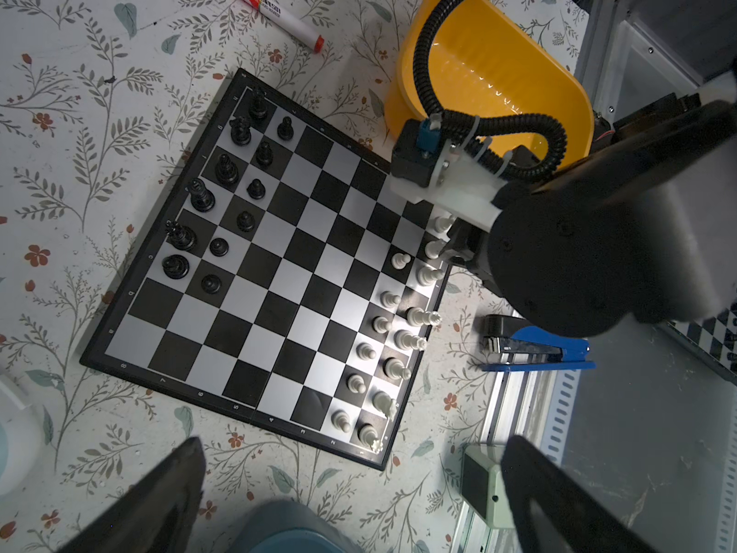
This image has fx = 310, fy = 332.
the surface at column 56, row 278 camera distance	0.24m
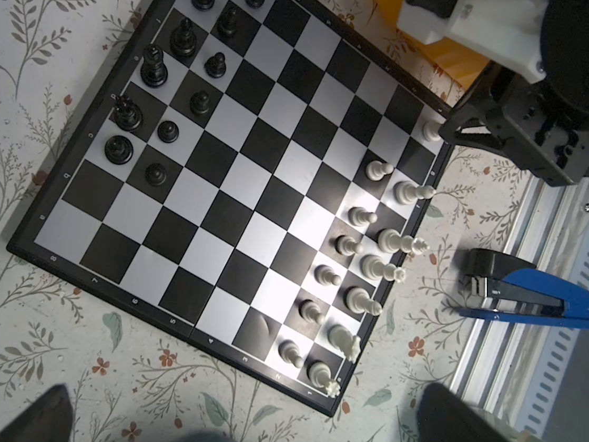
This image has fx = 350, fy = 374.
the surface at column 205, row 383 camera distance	0.29m
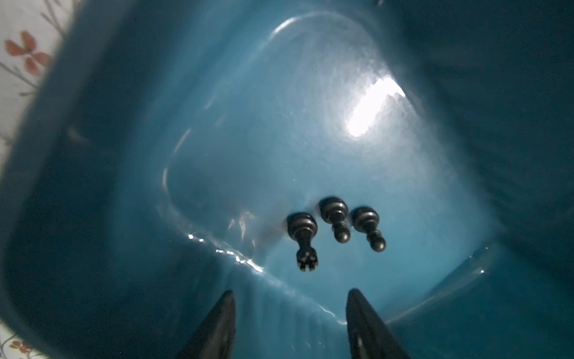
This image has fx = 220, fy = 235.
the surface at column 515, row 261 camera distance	0.15m
